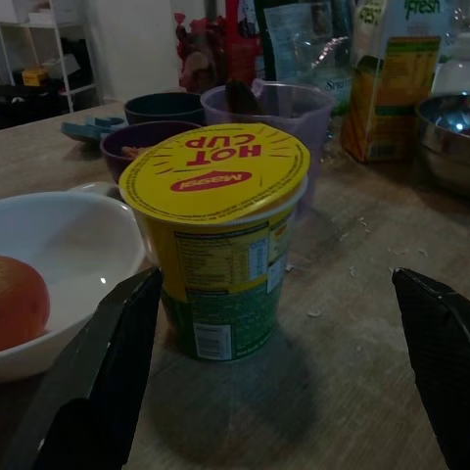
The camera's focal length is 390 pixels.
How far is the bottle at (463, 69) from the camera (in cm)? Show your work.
True span ≈ 6.7 cm
Edges: (463, 92), (465, 33)
Apparent span = sqrt((465 - 463)^2 + (92 - 33)^2) = 59 px
Depth = focal length * true span / apparent span = 390 * 6.7 / 59 = 44.3 cm
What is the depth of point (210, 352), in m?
0.234
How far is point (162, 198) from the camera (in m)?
0.191
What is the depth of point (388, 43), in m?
0.398
